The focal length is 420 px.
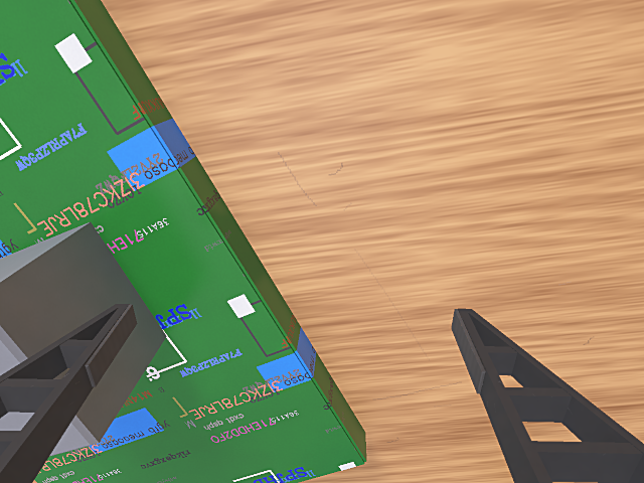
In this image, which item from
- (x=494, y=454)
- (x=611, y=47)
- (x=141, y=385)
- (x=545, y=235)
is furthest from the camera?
(x=494, y=454)

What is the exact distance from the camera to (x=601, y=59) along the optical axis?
0.439 feet

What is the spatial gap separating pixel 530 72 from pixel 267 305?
0.399 ft

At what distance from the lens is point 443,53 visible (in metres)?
0.136

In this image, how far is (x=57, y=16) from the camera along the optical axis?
0.122 m

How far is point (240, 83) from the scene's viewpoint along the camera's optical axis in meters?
0.143

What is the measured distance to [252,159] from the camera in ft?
0.505

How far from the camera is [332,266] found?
17.0 cm

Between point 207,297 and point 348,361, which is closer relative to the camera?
point 207,297

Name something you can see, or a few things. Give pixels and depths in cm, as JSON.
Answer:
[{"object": "book", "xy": [177, 256], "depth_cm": 15.3}, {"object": "cube", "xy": [60, 304], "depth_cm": 12.5}]

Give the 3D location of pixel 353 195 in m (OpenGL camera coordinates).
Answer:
(0.012, 0.017, -0.157)

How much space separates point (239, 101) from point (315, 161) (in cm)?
3.3

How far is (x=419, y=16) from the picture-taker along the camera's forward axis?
0.432 ft

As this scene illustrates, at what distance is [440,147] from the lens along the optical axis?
0.486ft

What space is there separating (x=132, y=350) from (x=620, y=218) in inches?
7.20

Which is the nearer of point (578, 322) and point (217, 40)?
point (217, 40)

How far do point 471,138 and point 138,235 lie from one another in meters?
0.123

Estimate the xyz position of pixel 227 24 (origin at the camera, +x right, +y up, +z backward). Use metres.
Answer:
(-0.030, 0.070, -0.136)
